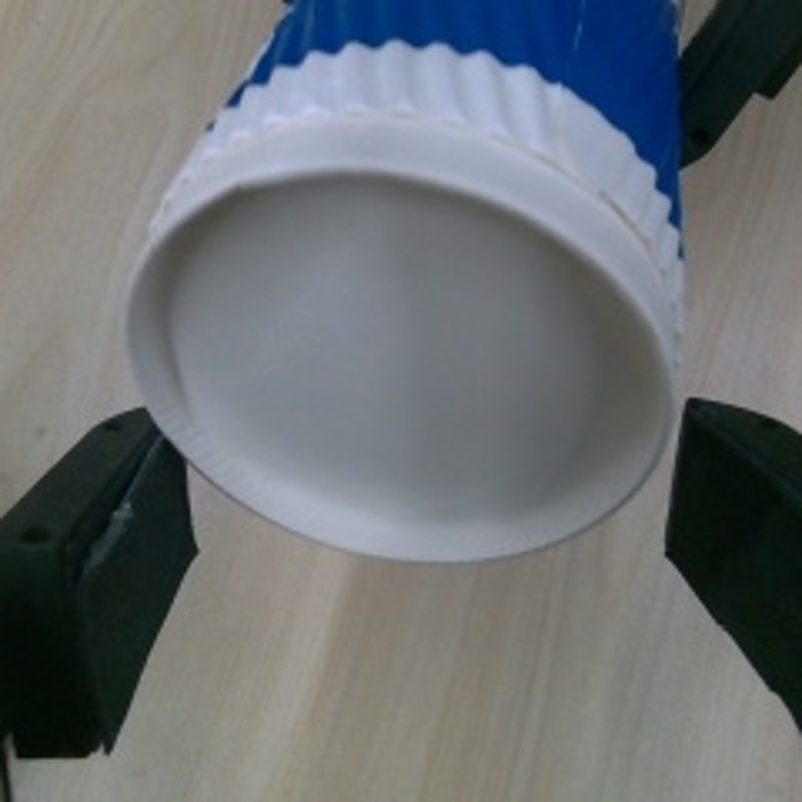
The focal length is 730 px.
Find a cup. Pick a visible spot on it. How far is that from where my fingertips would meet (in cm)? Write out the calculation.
Where the fingertips would meet: pixel (423, 449), depth ≈ 11.4 cm
Cup: pixel (402, 309), depth ≈ 7.3 cm
Forward = object depth - fingertip depth = 7.3 - 11.4 = -4.1 cm
Right of the fingertips ≈ -0.5 cm
Down from the fingertips ≈ -1.7 cm
Distance = √(forward² + right² + down²) = √((-4.1)² + (-0.5)² + (-1.7)²) = 4.5 cm
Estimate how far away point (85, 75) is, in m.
0.219
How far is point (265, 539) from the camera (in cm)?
19.5
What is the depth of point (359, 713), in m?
0.188
